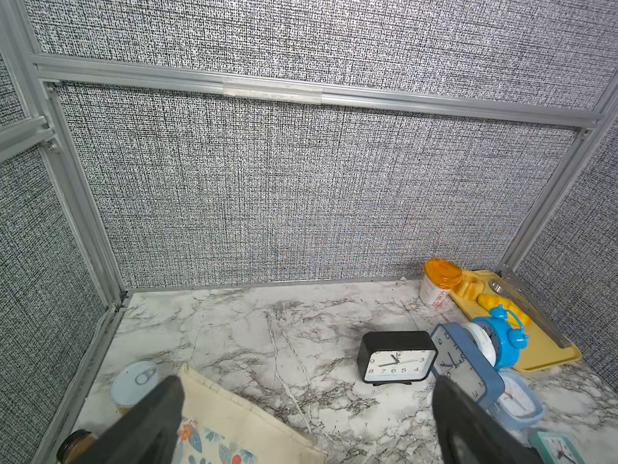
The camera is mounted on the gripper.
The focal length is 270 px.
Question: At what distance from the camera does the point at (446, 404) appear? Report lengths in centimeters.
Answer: 8.5

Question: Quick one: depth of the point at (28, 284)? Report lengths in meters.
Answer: 0.444

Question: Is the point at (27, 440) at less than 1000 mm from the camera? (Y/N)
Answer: Y

